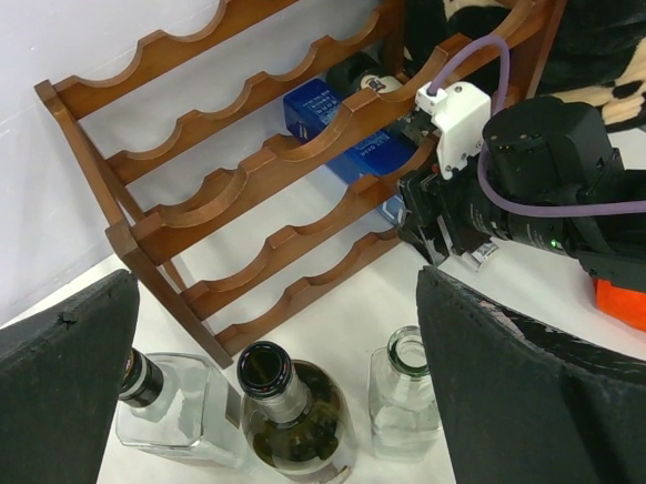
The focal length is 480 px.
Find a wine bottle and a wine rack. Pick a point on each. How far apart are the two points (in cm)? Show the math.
Wine bottle: pixel (295, 411), depth ≈ 28.2 cm
Wine rack: pixel (168, 228), depth ≈ 34.5 cm
Gap across the image ≈ 13.9 cm
Depth gap = 34.5 - 28.2 = 6.3 cm
Total distance = sqrt(gap across the image^2 + depth gap^2) = sqrt(13.9^2 + 6.3^2) = 15.3 cm
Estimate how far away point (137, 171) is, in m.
0.563
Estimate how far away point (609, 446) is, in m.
0.062
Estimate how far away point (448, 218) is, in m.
0.436
